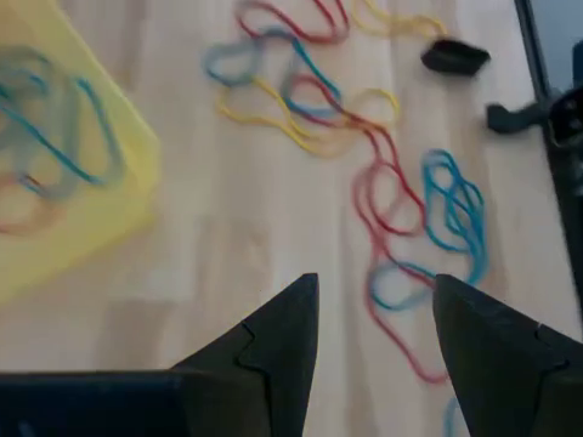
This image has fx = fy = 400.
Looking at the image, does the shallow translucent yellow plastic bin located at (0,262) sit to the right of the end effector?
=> No
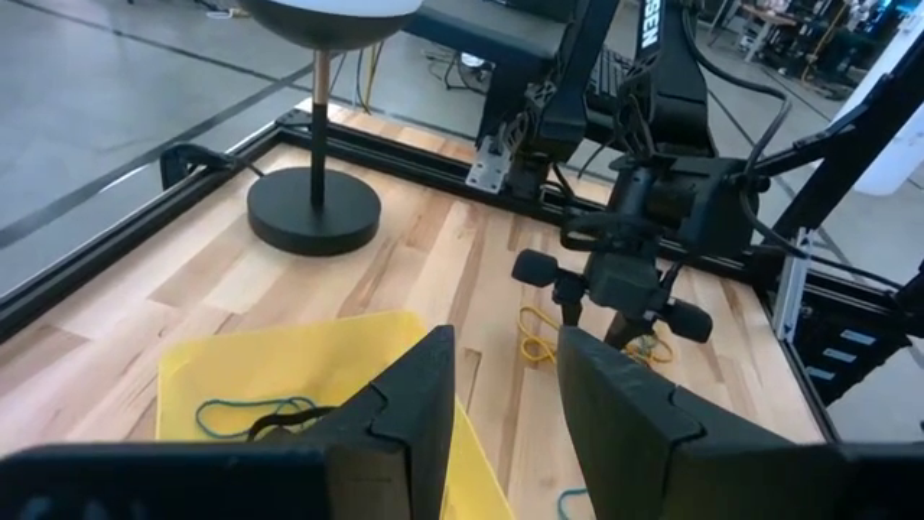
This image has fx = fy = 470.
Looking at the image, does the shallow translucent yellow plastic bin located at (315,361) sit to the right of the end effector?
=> No
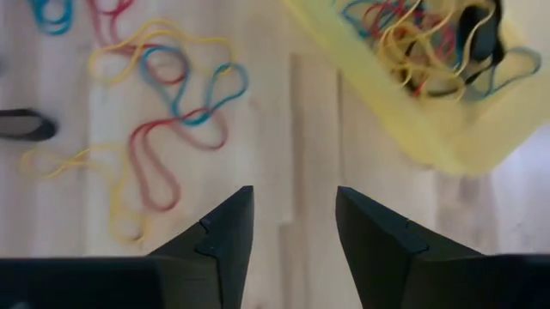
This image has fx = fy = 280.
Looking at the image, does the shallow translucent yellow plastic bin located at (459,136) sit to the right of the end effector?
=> Yes
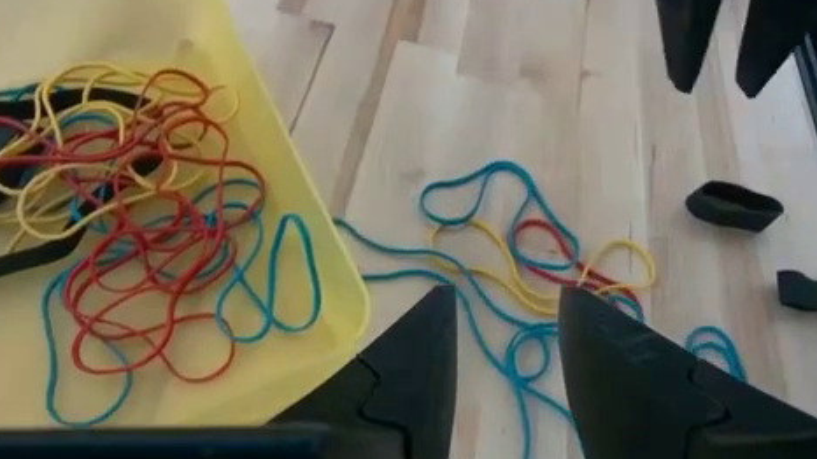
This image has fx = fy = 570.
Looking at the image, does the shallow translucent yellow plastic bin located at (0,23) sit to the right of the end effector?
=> No
